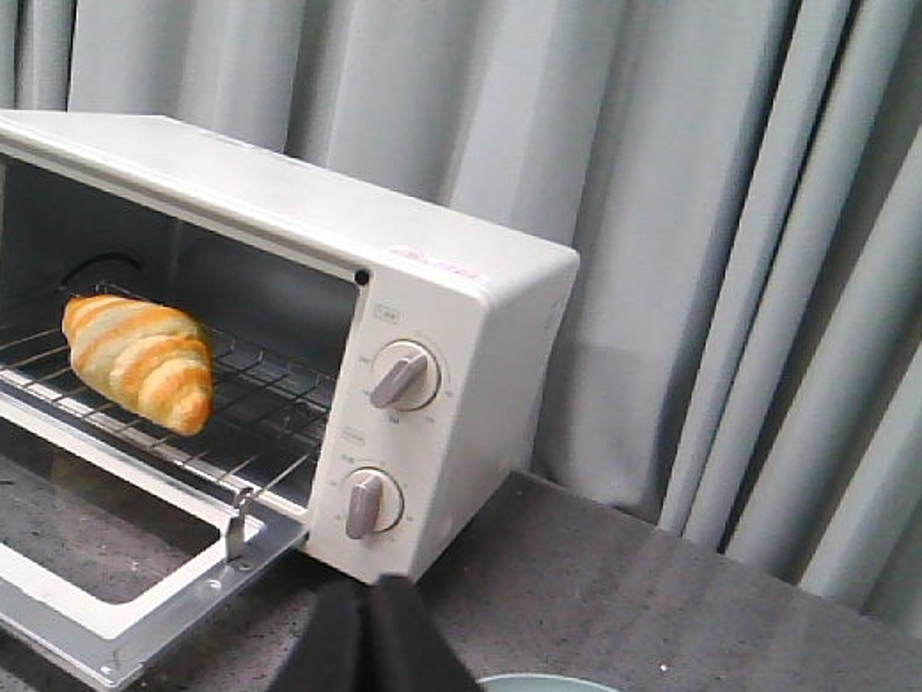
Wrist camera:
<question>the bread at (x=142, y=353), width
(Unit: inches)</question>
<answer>2.5 in.</answer>
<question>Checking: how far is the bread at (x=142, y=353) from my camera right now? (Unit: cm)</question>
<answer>49.2 cm.</answer>
